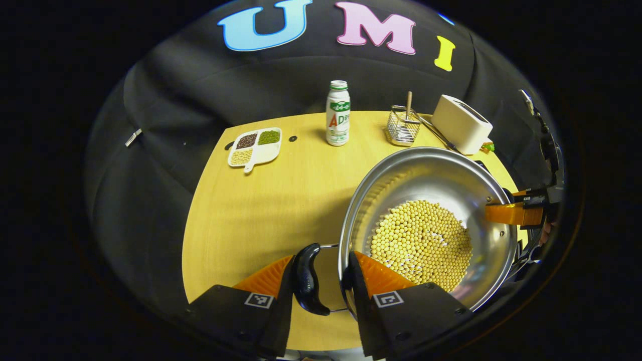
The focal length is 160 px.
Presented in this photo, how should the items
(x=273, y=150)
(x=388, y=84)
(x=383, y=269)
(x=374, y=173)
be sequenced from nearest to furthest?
(x=383, y=269), (x=374, y=173), (x=273, y=150), (x=388, y=84)

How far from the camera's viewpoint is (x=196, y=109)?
0.42 metres

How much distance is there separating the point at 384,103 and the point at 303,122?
39.1cm

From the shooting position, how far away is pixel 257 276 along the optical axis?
0.10 metres

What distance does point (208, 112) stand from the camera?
1.504 feet

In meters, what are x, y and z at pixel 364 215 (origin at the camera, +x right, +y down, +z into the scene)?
(0.053, 0.043, 0.185)

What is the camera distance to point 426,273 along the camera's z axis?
158 millimetres

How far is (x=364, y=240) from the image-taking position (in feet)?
0.61

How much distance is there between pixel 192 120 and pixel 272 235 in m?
0.61

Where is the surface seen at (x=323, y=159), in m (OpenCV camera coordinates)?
(0.007, -0.073, 0.412)

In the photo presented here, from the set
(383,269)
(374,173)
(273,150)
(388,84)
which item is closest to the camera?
(383,269)

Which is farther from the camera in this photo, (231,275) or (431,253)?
(231,275)

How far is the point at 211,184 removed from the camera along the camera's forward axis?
1.258 ft

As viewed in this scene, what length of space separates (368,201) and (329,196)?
16.8 centimetres

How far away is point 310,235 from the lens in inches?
11.50

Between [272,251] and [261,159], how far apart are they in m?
0.27

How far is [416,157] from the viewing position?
0.603ft

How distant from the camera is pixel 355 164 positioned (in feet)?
1.30

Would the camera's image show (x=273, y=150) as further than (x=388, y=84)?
No

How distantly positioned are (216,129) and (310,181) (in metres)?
0.52

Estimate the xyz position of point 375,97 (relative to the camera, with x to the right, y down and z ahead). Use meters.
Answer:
(0.235, -0.422, 0.565)

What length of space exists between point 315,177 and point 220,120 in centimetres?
50.0

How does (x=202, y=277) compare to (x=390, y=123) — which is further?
(x=390, y=123)
